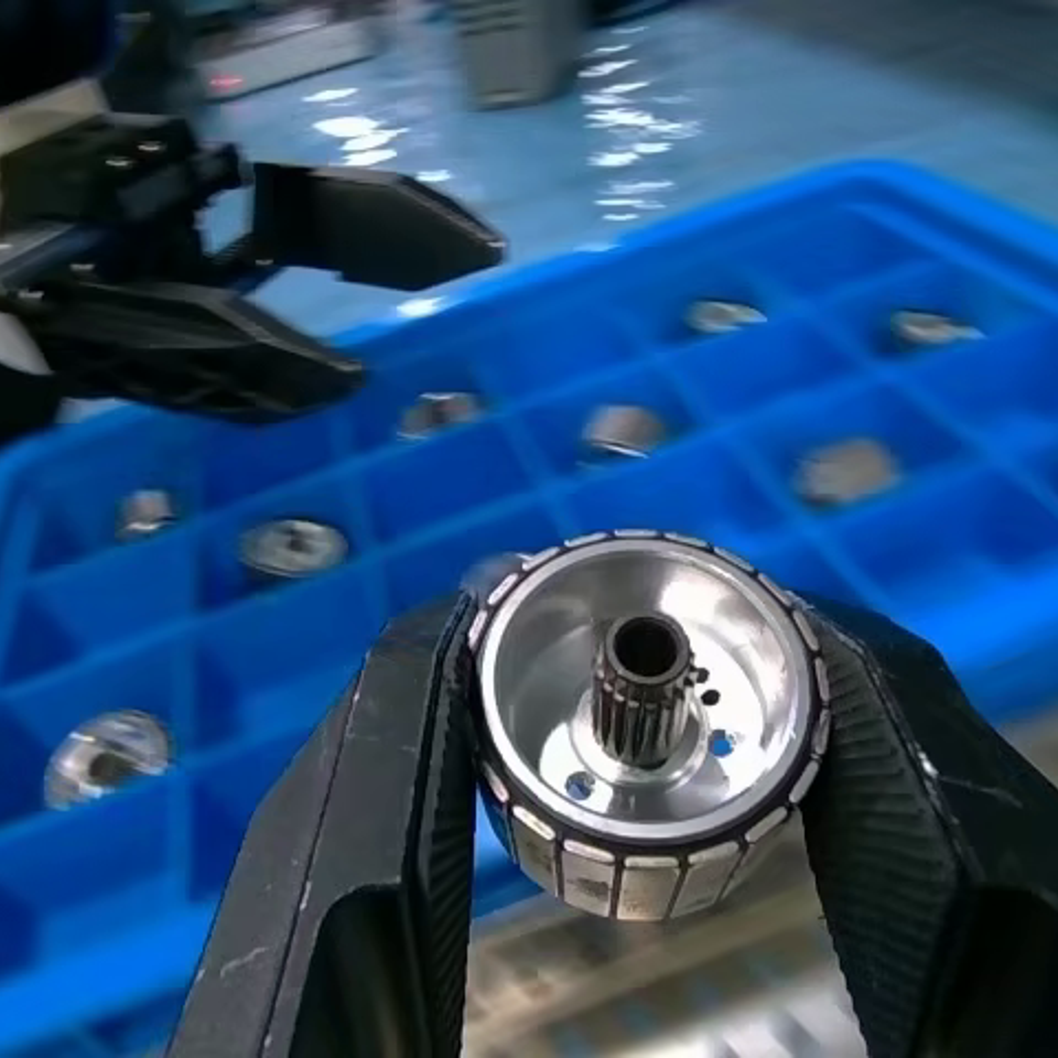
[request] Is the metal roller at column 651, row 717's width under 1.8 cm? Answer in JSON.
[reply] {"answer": false}
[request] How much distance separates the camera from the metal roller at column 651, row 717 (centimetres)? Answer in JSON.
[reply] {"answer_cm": 7.6}
